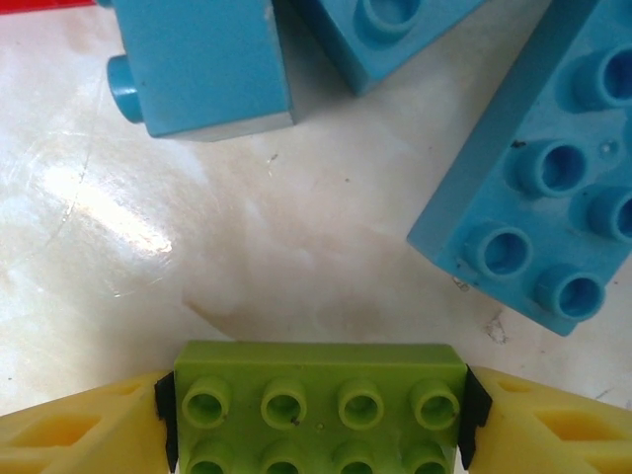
[request] Which is further off, the surface at [581, 201] or the surface at [374, 325]?
[1] the surface at [374, 325]
[2] the surface at [581, 201]
[reply] 1
[request] Estimate the distance between the camera and the surface at [349, 412].
[1] 82 mm
[2] 286 mm
[3] 124 mm
[4] 188 mm
[reply] 1
[request] depth from camera for the lime green brick near [319, 411]
[1] 33 mm
[2] 134 mm
[3] 84 mm
[4] 52 mm
[reply] 3
[request] The surface at [18, 125] to the lime green brick near [319, 411], how far?
[1] 86 mm
[2] 172 mm
[reply] 1
